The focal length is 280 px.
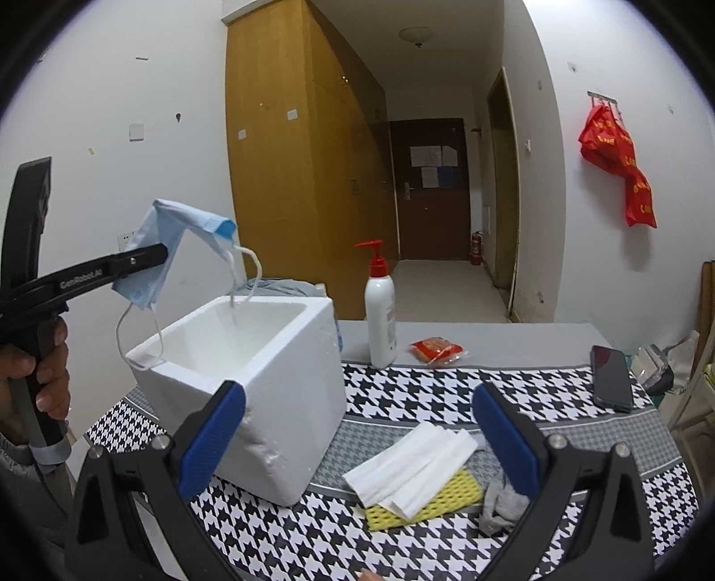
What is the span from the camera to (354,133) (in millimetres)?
1904

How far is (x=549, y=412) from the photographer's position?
0.923 feet

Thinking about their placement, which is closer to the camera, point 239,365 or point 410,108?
point 239,365

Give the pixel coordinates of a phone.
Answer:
(612,378)

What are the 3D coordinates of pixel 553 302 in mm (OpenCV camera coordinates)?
(1013, -10, 1161)

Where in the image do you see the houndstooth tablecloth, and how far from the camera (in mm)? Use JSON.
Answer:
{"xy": [402, 393], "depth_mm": 373}

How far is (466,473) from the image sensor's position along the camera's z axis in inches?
8.89

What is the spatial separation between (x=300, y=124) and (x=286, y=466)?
1.537m

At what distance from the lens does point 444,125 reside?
3015 mm

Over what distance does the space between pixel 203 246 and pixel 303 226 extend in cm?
58.4

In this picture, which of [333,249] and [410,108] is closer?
[333,249]

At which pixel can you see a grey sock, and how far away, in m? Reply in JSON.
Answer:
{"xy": [501, 505], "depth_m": 0.181}

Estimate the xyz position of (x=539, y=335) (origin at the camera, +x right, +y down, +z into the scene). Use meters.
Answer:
(0.356, 0.062, 0.451)

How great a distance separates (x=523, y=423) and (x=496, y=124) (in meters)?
2.896

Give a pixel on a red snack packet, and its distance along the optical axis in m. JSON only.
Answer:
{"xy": [436, 349], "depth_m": 0.425}

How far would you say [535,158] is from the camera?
120.4cm

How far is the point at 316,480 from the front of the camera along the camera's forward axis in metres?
0.251

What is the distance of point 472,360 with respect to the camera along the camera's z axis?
42.0 cm

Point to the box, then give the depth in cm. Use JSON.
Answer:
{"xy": [268, 371], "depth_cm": 18.9}

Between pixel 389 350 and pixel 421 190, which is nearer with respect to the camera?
pixel 389 350

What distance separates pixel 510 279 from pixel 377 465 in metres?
2.805

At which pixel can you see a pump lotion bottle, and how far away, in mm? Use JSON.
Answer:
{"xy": [380, 313], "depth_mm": 398}

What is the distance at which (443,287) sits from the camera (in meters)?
2.867
